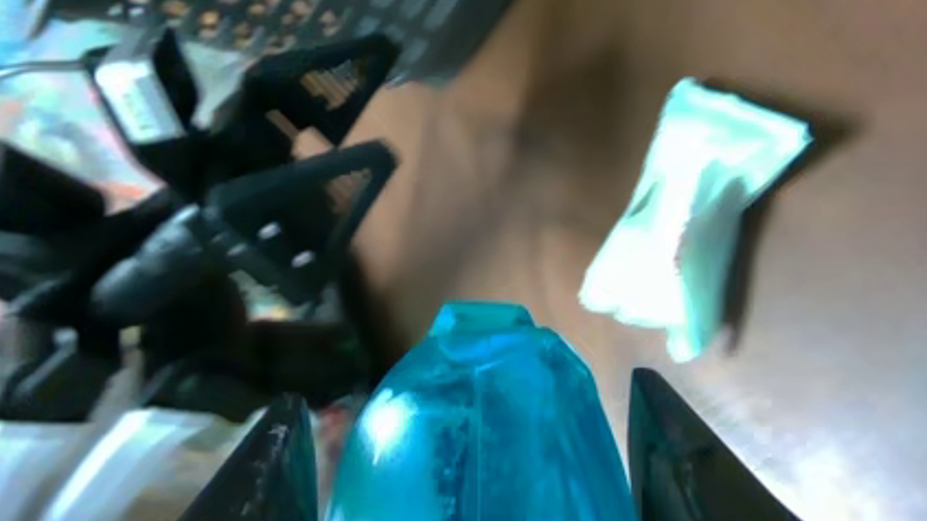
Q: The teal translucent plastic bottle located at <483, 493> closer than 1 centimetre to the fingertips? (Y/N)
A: N
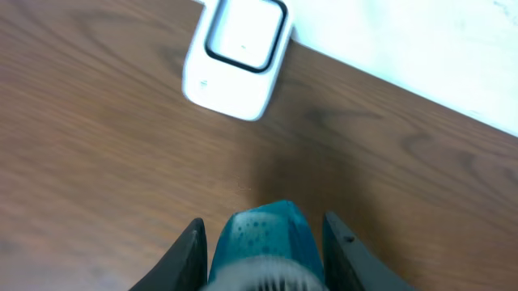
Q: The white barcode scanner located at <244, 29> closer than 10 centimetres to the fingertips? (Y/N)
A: N
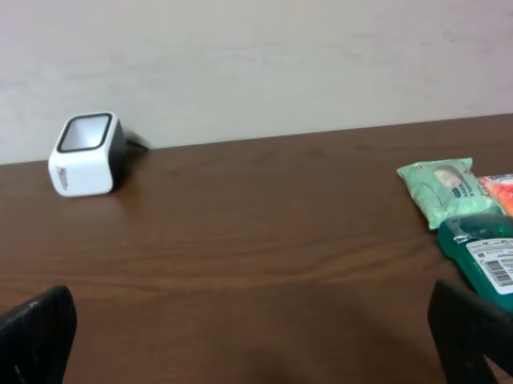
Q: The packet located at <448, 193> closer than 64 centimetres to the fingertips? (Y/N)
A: Y
